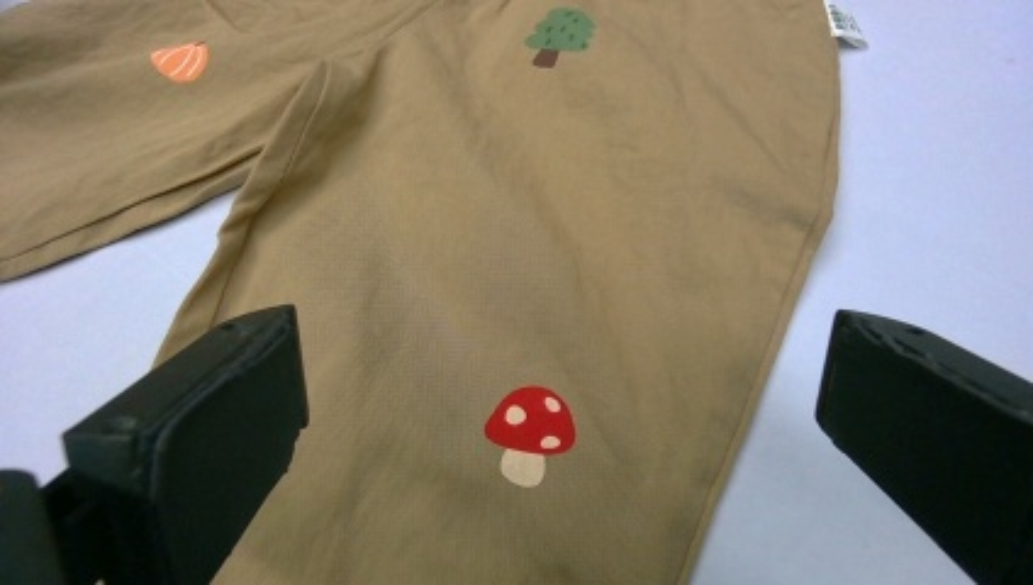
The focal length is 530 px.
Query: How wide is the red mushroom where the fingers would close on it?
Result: 2.5 cm
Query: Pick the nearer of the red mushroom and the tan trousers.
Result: the red mushroom
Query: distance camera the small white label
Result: 22.6 cm
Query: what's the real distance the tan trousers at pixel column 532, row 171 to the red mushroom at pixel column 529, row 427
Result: 9.7 cm
